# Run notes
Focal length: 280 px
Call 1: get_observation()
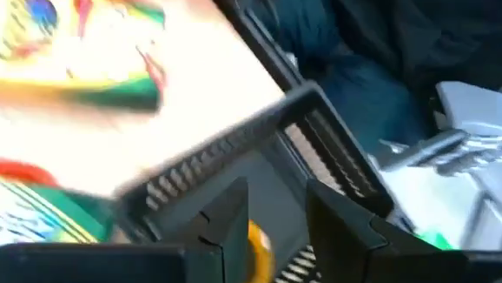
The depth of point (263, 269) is 17.8 cm.
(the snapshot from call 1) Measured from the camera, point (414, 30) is 56.9 cm away.
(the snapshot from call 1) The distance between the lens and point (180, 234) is 6.3 cm.
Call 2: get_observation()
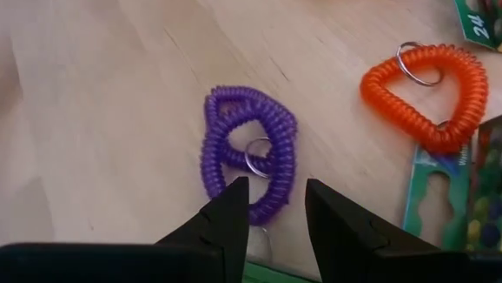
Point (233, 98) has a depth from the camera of 14.1 cm.
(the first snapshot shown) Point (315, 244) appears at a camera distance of 9.2 cm.
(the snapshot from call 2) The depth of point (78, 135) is 17.2 cm.
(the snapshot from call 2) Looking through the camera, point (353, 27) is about 15.5 cm away.
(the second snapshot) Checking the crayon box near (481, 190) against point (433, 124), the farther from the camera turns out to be point (433, 124).
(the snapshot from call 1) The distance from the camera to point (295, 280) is 17.7 cm.
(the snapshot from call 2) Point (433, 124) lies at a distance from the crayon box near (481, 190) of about 3.1 cm.
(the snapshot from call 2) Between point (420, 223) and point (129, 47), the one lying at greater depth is point (129, 47).
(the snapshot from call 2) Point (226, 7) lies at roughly 18.7 cm from the camera.
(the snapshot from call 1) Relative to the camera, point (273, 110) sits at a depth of 17.5 cm.
